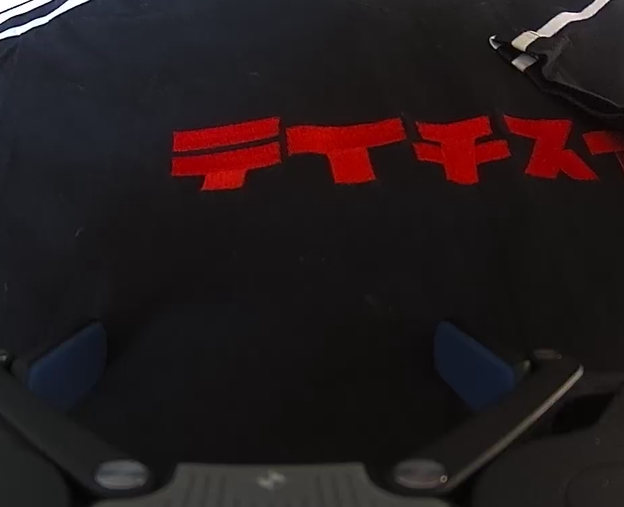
- is the spot at pixel (365,444) further away than 6 centimeters from cam
(yes/no)
- Yes.
- The spot at pixel (434,396) is how far from the camera?
- 14.1 centimeters.
- How far does the camera sit from the spot at pixel (133,111)?
- 18.4 centimeters.
- Give the depth of the spot at pixel (554,262) relative to the camera.
- 16.5 centimeters.
